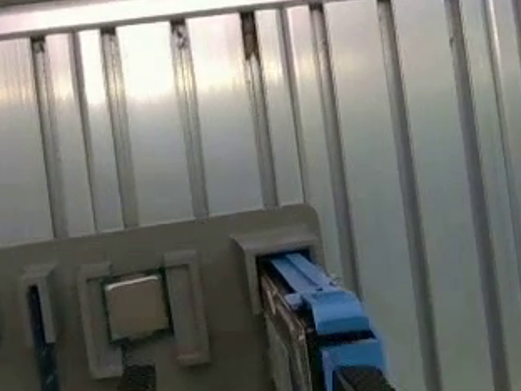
Starting at the middle of the photo, does the path to the processor chip located at (137, 309) head away from or towards the right border?
=> Away from.
Turn this picture through a half turn: is the holder located at (9, 281) then on the right or left of it?
=> Right.
